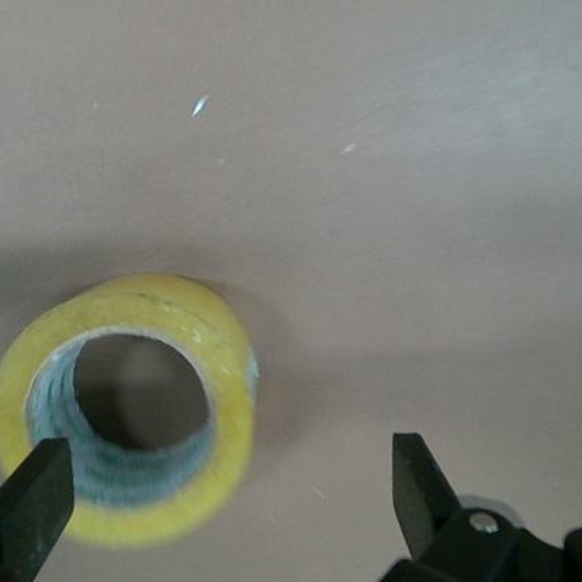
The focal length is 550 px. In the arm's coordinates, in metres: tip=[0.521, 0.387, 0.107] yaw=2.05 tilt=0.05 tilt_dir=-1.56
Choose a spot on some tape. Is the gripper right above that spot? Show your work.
Tape: pixel (139, 498)
Going straight down, the gripper lands at: (246, 383)
Gap right in the picture ≈ -0.048 m
Gap up in the picture ≈ -0.053 m
Picture right, in the arm's axes = (cos(yaw), sin(yaw)) = (cos(2.05), sin(2.05)) = (-0.461, 0.887)
Picture up, in the arm's axes = (-sin(yaw), cos(yaw)) = (-0.887, -0.461)
Move = gap right × picture right + gap up × picture up = -0.048 × (-0.461, 0.887) + (-0.053) × (-0.887, -0.461) = (0.069, -0.018) m
Target = tip + move = (0.521, 0.387) + (0.069, -0.018) = (0.590, 0.369) m
Distance to move = √(0.069² + (-0.018)²) = 0.071 m
Lined up (within 0.02 m)? 0.071 ≥ 0.02, so no
